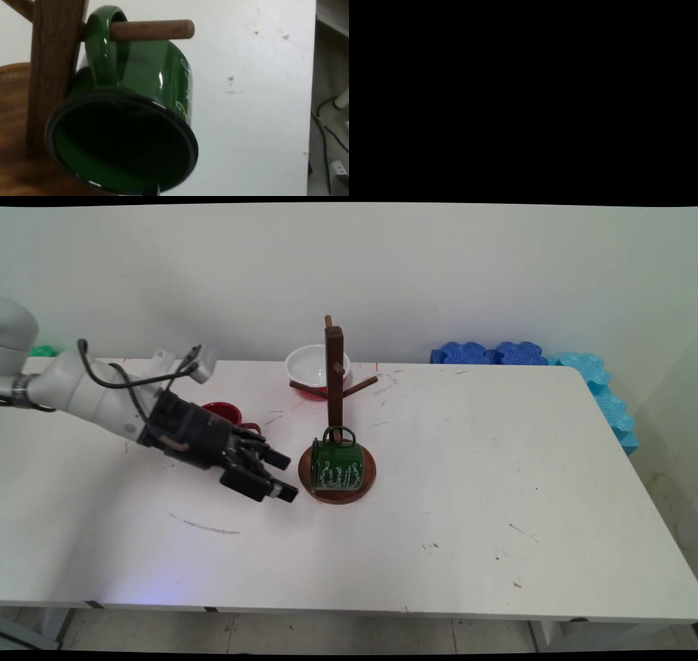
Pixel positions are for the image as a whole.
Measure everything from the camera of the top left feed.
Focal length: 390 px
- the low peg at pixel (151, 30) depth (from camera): 20.4 centimeters.
